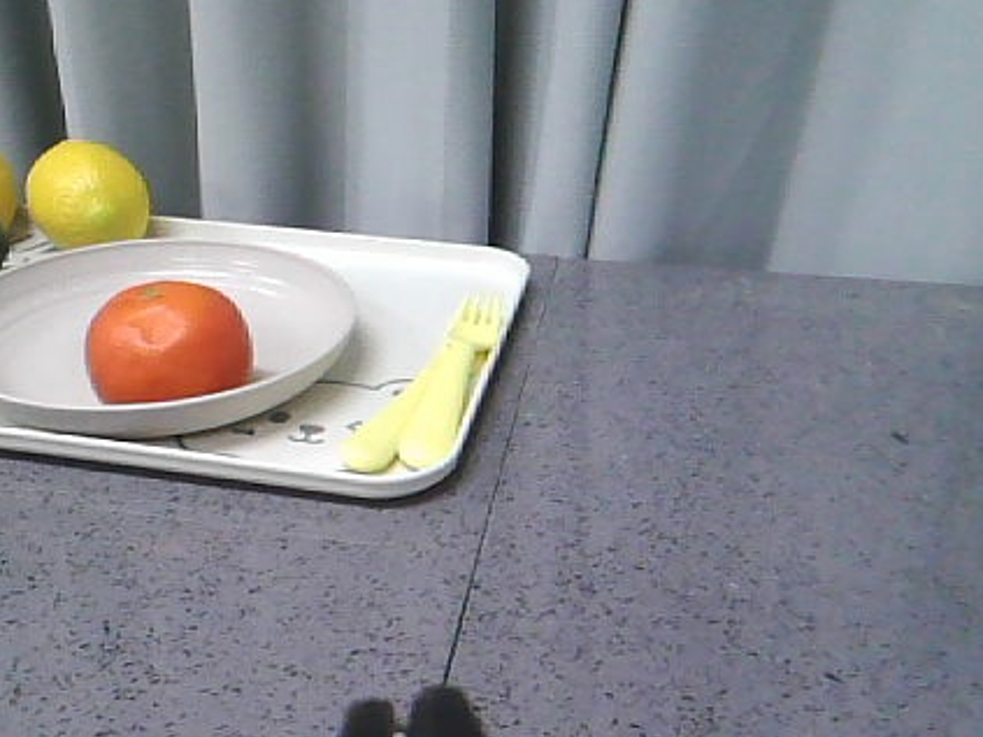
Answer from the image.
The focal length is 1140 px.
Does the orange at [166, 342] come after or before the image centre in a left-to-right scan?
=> before
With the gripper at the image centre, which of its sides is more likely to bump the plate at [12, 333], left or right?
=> left
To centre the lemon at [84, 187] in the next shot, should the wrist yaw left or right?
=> left
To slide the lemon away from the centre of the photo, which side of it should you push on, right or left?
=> right
